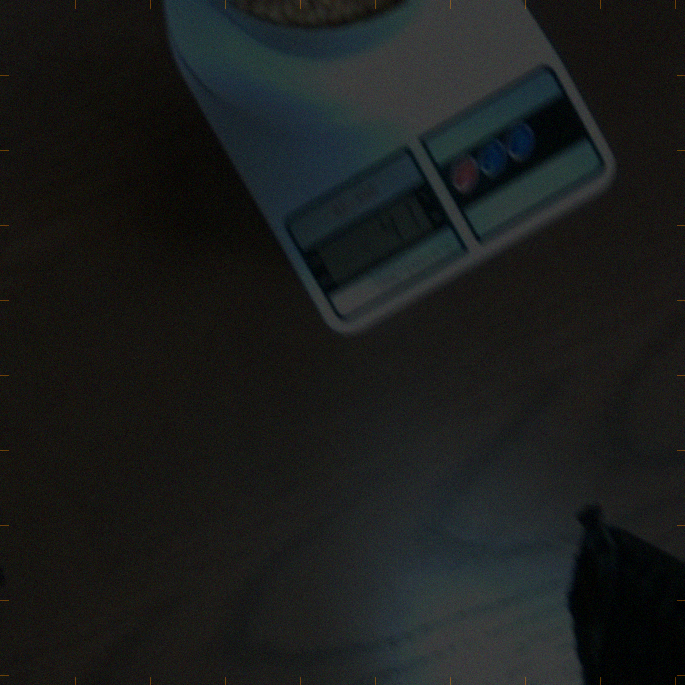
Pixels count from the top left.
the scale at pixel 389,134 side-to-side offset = 0.046 m to the right
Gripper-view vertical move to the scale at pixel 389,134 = up
